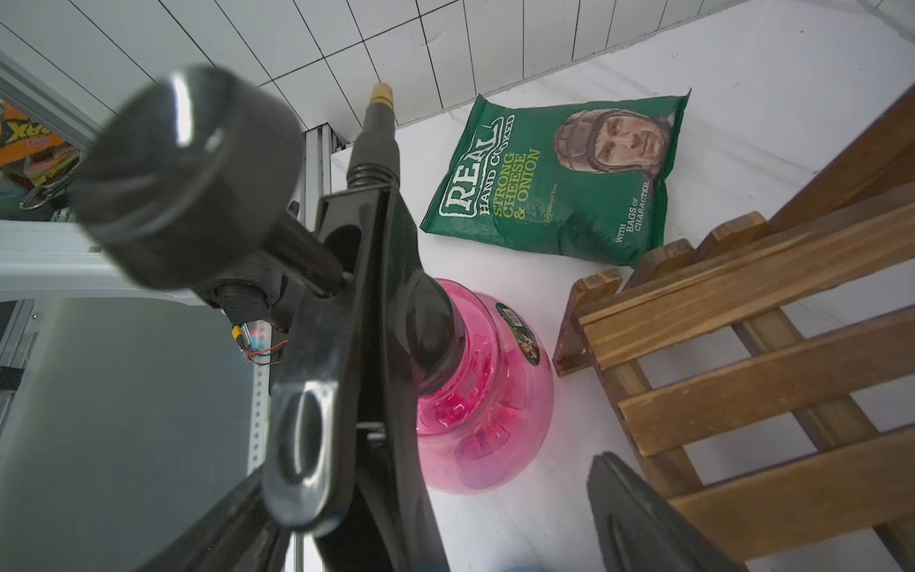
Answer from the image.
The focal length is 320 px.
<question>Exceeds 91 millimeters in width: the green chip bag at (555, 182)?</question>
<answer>Yes.</answer>
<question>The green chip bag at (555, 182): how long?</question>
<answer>240 millimeters.</answer>
